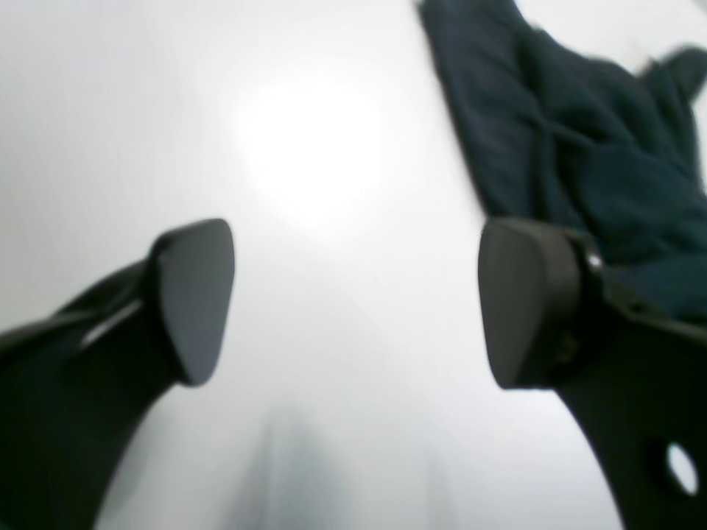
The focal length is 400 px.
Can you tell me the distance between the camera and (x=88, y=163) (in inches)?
7.05

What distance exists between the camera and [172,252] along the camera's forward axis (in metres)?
0.077

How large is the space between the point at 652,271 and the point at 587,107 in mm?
129

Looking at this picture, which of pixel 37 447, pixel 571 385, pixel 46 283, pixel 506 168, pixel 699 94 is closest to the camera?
pixel 37 447

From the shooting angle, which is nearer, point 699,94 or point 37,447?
point 37,447

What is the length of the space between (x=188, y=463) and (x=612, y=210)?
30.9 centimetres

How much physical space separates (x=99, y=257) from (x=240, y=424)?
0.311ft

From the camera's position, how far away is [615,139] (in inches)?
11.59

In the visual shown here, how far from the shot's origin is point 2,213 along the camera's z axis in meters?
0.163

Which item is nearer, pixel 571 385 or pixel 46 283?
pixel 571 385

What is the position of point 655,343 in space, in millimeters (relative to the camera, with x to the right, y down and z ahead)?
(46, 12, 60)

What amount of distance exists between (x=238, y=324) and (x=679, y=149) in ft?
1.299

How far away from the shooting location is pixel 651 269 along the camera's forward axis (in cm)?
28.7

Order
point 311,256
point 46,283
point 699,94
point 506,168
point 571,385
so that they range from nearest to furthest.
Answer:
point 571,385 → point 46,283 → point 311,256 → point 506,168 → point 699,94

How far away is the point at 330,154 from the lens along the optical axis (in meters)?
0.224

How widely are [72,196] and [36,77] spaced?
0.058 meters

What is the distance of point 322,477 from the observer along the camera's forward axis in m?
0.184

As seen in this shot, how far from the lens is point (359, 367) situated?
0.664 feet

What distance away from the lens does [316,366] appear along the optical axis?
0.195 meters

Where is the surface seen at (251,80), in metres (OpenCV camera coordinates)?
(-0.055, -0.099, 0.217)

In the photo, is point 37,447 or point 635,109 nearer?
point 37,447

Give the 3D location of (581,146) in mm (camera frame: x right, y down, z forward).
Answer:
(162, -84, 282)

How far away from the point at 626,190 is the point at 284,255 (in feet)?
0.842
